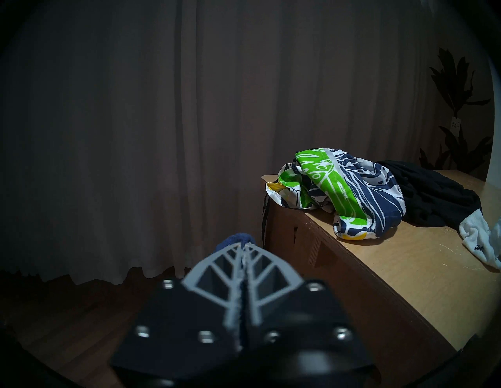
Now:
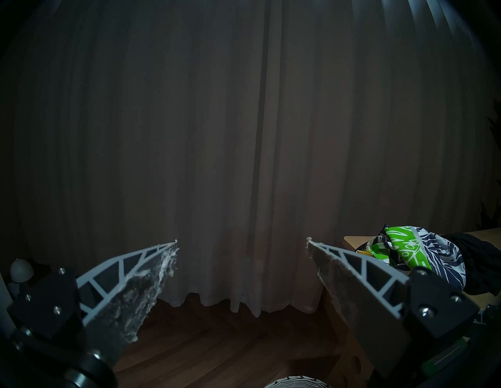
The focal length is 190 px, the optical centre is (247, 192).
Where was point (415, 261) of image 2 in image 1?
[328, 183]
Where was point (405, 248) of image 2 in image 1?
[315, 169]
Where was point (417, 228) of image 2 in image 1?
[333, 150]
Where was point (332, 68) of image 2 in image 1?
[256, 8]
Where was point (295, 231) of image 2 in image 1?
[230, 186]
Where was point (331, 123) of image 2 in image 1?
[257, 67]
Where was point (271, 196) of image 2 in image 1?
[199, 151]
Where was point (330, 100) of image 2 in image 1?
[254, 42]
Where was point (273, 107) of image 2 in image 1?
[190, 48]
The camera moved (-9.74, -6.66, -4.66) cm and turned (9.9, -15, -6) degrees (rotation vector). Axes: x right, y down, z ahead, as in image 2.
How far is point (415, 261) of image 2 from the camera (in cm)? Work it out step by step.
In image 1: (328, 183)
Lens distortion: too large to triangulate
Estimated depth ≈ 25.2 cm
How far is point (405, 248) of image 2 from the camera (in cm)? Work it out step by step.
In image 1: (315, 169)
Lens distortion: too large to triangulate
Estimated depth ≈ 27.4 cm
